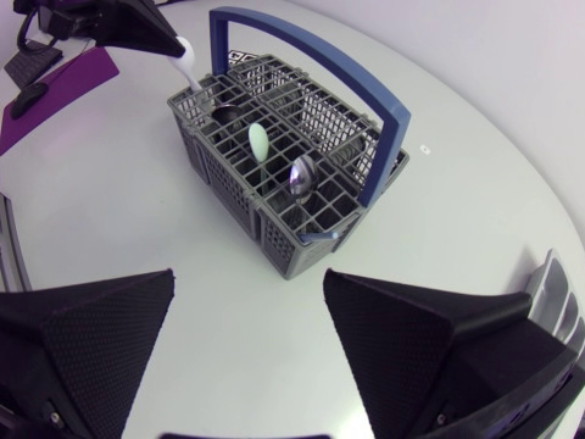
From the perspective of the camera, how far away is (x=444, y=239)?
353mm

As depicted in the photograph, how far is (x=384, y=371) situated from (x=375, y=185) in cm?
15.0

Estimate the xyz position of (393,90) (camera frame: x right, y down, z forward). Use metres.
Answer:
(0.209, -0.250, 0.487)

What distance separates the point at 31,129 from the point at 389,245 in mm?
712

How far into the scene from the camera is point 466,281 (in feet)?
1.079

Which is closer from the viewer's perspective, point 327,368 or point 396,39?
point 327,368

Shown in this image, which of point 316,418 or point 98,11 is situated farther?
point 316,418

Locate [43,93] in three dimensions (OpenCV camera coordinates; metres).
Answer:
(-0.589, -0.304, 0.410)

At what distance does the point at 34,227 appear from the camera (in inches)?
11.41

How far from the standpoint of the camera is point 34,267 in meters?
0.265

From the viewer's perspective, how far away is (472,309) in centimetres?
5.0

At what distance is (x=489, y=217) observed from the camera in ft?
1.245

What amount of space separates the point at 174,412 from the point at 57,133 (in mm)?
519

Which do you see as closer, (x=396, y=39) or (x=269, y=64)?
(x=269, y=64)

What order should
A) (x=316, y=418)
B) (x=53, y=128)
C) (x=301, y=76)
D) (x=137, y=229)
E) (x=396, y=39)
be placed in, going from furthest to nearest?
(x=396, y=39) → (x=53, y=128) → (x=137, y=229) → (x=301, y=76) → (x=316, y=418)

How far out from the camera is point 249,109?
10.36 inches

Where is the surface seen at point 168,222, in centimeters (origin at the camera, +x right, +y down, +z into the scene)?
(-15.4, 0.5, 32.3)

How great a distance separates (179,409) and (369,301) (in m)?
0.275

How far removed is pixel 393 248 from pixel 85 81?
692 mm

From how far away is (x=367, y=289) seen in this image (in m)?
0.079

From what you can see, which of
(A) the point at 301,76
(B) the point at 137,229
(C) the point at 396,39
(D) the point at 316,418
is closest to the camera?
(D) the point at 316,418

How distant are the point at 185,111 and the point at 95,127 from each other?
0.278 m

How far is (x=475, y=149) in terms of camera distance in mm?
446
